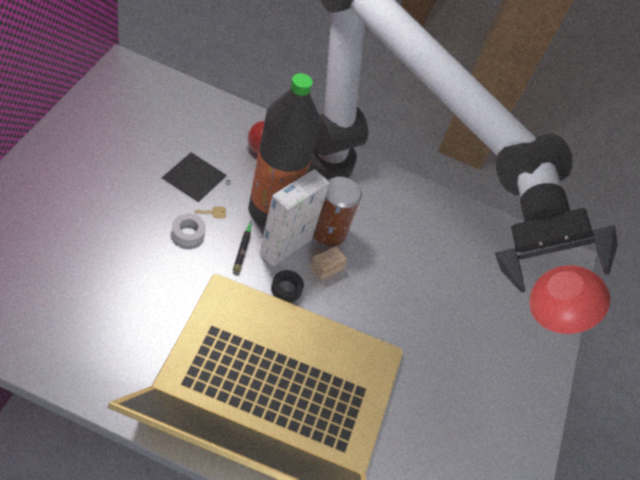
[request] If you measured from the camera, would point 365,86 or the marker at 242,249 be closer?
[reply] the marker at 242,249
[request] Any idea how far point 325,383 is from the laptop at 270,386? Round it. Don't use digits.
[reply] nine centimetres
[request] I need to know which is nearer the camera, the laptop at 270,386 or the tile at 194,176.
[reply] the laptop
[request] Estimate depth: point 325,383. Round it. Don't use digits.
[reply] one hundred fourteen centimetres
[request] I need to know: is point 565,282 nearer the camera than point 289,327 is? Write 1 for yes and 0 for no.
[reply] 1
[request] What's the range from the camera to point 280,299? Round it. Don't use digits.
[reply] one hundred twenty-one centimetres
